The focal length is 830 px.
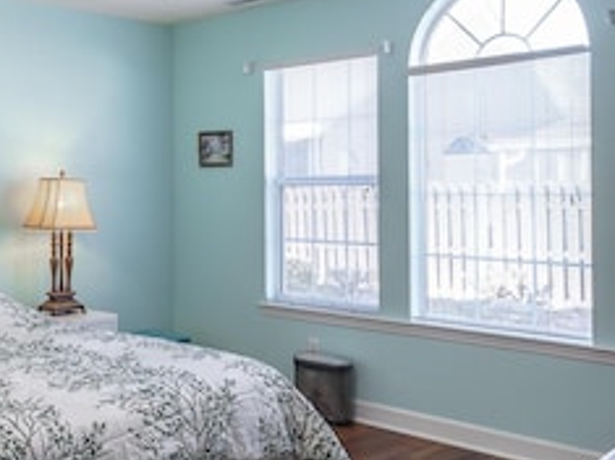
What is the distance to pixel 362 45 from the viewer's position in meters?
4.82

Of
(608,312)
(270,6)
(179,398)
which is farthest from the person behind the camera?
(270,6)

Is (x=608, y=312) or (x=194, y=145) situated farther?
(x=194, y=145)

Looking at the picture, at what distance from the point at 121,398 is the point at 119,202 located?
110 inches

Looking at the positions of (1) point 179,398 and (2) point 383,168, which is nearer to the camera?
(1) point 179,398

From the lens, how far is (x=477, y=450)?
14.9 feet

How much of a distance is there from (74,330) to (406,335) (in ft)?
6.14

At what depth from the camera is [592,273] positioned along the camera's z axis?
426 cm

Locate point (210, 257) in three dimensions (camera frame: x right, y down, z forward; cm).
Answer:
(-66, 18, 554)

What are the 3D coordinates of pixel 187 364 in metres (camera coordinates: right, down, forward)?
(-0.46, 0.50, 3.10)

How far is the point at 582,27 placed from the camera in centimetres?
423

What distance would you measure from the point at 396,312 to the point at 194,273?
4.80 ft

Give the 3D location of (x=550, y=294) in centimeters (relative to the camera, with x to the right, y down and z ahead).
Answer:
(113, 30, 444)

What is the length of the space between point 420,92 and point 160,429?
2737 millimetres

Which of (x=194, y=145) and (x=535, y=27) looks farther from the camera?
(x=194, y=145)

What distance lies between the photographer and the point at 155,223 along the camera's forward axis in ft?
18.2

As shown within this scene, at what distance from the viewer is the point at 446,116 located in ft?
15.3

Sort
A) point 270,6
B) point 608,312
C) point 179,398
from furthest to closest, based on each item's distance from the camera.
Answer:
point 270,6 → point 608,312 → point 179,398

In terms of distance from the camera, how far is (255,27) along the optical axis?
522 cm

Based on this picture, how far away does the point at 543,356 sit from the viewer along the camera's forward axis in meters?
4.39

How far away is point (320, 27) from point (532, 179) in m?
1.48

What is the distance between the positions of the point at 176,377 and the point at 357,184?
2.35 meters

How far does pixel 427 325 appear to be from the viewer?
471cm
